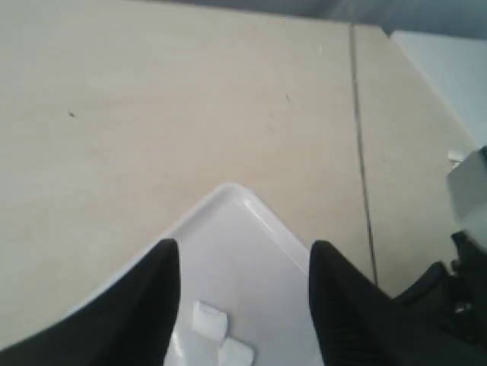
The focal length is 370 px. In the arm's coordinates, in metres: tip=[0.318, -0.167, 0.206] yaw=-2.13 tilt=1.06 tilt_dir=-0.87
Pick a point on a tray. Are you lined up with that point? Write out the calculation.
Tray: pixel (227, 200)
Going straight down, the gripper lands at: (97, 364)
Error right in the image: about 0.102 m
Error up in the image: about 0.167 m
Image right, in the arm's axes = (cos(yaw), sin(yaw)) = (cos(-2.13), sin(-2.13)) = (-0.531, -0.848)
Image up, in the arm's axes = (-sin(yaw), cos(yaw)) = (0.848, -0.531)
Move = error right * image right + error up * image up = 0.102 * (-0.531, -0.848) + 0.167 * (0.848, -0.531) = (0.087, -0.175) m
New position = tip + move = (0.318, -0.167) + (0.087, -0.175) = (0.405, -0.342) m
Distance to move = sqrt(0.087^2 + (-0.175)^2) = 0.195 m
Lined up (within 0.02 m)? 0.195 >= 0.02, so no
